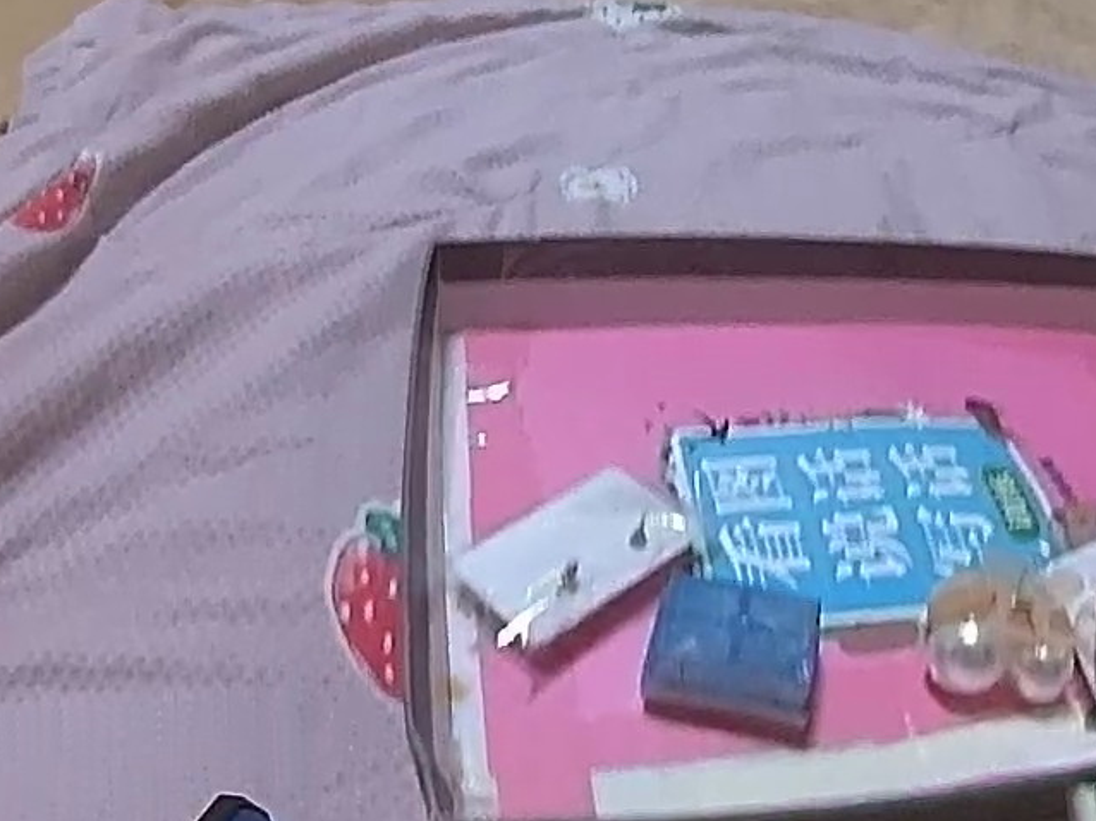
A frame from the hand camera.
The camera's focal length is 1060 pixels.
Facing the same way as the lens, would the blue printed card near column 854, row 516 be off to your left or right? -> Right.
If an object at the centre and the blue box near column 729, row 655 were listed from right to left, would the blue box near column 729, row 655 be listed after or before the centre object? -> Before.
